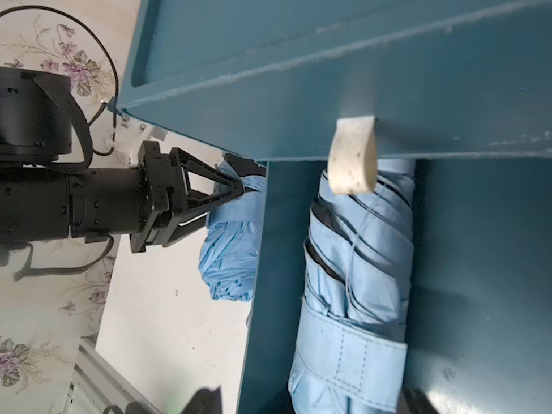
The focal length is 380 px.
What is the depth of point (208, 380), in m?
0.417
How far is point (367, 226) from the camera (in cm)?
18.9
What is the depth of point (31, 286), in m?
0.600
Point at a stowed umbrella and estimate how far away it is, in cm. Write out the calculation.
Position in the image: (353, 302)
Opposite edges: (302, 297), (407, 309)
Size in pixels = sqrt((407 - 302)^2 + (309 - 297)^2) = 106 px
Physical size ≈ 5.4 cm
Distance = focal length * physical size / size in pixels = 380 * 5.4 / 106 = 19.4 cm
